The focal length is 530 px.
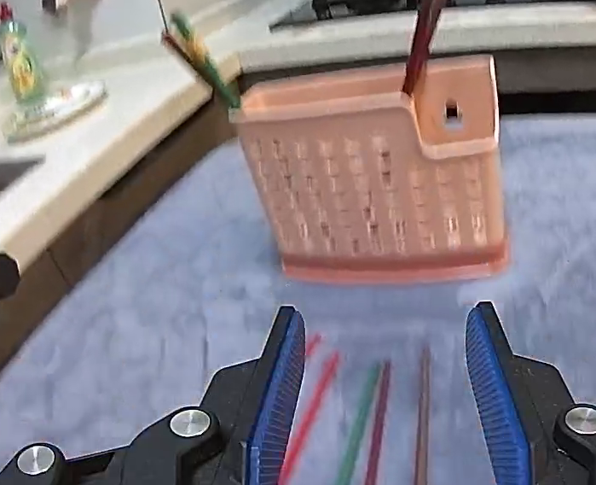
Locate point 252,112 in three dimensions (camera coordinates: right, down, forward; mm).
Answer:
(-36, -98, 397)

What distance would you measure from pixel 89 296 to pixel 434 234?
1.100 ft

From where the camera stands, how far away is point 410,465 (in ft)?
0.88

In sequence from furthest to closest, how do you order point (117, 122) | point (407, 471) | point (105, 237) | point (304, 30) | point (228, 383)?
point (304, 30) > point (117, 122) > point (105, 237) > point (407, 471) > point (228, 383)

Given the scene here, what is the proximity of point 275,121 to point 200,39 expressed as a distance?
0.75 metres

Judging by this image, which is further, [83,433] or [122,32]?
[122,32]

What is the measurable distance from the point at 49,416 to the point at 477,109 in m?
0.40

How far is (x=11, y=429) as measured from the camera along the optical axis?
368 millimetres

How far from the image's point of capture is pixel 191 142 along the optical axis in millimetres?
800

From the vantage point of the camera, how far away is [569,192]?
1.377ft

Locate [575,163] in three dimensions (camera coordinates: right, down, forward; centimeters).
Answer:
(26.5, -7.3, 45.4)

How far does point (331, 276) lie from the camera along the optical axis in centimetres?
41.9

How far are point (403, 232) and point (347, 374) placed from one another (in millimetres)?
109

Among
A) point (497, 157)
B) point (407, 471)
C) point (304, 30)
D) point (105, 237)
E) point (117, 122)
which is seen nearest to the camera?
point (407, 471)

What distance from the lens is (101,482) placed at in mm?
77

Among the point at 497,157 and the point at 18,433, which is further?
the point at 18,433

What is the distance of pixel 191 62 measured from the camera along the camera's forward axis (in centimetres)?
34.7

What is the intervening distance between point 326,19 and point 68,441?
829mm

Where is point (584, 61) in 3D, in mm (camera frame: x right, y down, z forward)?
(435, -276, 690)

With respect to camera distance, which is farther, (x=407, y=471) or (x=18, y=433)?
(x=18, y=433)

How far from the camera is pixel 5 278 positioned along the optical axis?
204mm

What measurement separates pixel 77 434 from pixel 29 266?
25.0 centimetres

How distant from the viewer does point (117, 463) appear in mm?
81
